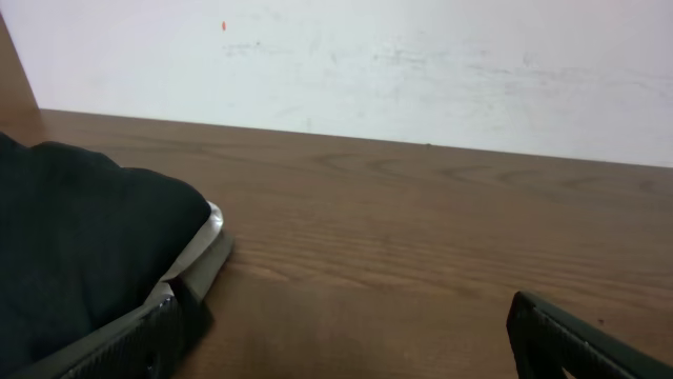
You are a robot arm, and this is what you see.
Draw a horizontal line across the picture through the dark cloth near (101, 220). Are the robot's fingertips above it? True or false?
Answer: false
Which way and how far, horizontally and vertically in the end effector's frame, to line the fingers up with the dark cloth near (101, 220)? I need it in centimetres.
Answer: 12.7 left; 2.2 down
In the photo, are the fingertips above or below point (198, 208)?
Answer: below
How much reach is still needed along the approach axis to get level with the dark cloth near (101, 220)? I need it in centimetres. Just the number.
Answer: 8.4
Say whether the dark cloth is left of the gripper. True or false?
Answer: true
